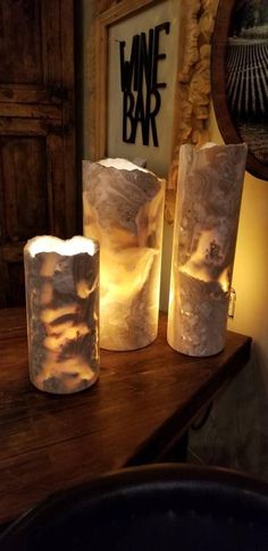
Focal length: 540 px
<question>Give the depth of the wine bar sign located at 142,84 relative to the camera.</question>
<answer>101.3 centimeters</answer>
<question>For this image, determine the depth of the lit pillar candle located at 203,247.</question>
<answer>75.4 centimeters</answer>
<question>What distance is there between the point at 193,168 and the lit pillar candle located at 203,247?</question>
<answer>10.9 centimeters</answer>
